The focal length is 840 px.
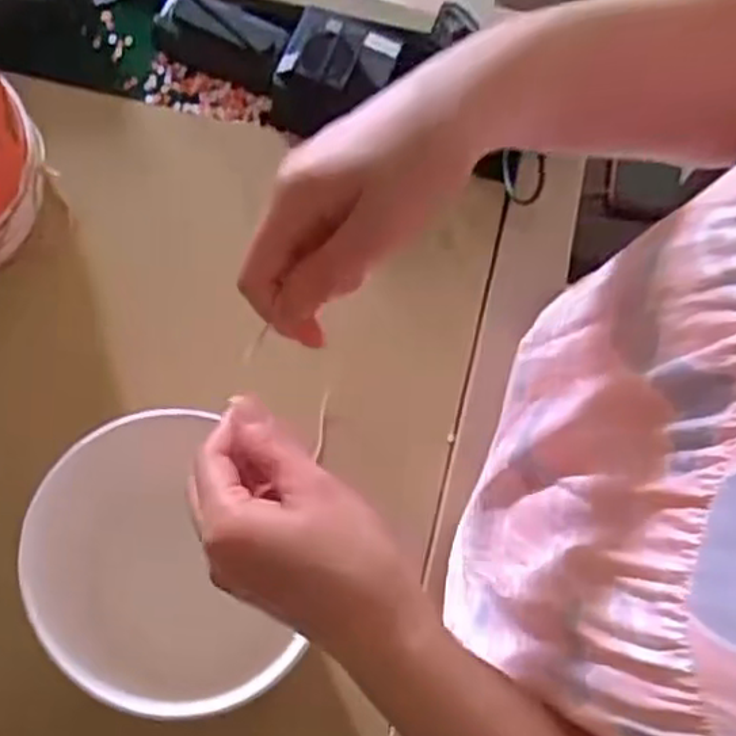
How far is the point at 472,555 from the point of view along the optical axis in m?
0.523

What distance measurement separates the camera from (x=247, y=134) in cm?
69.1

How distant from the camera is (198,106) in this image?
2.273 ft

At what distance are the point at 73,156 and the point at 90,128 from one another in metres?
0.024

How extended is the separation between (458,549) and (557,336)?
0.530 ft

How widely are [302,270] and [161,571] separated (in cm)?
27.7

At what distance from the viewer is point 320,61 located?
657 mm

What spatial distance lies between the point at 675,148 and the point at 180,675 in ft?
1.318

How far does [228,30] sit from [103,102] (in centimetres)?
10.8

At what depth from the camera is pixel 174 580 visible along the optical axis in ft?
1.783

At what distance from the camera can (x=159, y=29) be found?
27.61 inches

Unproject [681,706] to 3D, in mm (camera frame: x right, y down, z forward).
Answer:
(100, 111, 275)

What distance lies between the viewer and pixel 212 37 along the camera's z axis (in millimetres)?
695

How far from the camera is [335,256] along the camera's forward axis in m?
0.356

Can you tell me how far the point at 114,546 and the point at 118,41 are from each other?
41.0 centimetres

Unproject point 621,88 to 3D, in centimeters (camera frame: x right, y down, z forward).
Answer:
(9.4, -10.3, 38.2)

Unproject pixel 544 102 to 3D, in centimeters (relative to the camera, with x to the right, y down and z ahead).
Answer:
(6.3, -9.8, 37.3)

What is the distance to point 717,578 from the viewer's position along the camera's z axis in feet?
0.924
